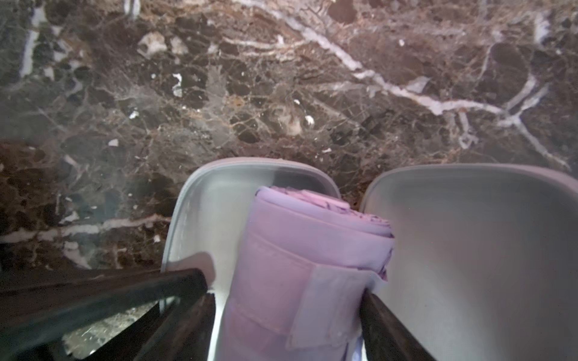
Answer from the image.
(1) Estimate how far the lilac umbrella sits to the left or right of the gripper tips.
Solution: Approximately 0.8 cm right.
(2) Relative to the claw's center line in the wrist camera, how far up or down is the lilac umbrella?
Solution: You need 2.4 cm up.
